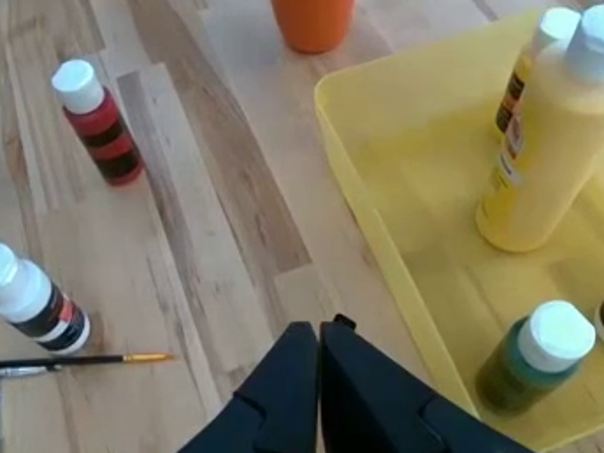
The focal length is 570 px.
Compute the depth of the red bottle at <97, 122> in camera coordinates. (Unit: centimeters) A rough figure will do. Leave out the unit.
37
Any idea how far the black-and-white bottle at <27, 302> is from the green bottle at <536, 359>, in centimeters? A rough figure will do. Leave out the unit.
26
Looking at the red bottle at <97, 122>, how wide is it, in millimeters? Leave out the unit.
33
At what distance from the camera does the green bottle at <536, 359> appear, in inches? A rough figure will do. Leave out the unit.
10
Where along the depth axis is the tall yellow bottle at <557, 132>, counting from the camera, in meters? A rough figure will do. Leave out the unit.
0.27
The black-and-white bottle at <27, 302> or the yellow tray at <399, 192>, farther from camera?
yellow tray
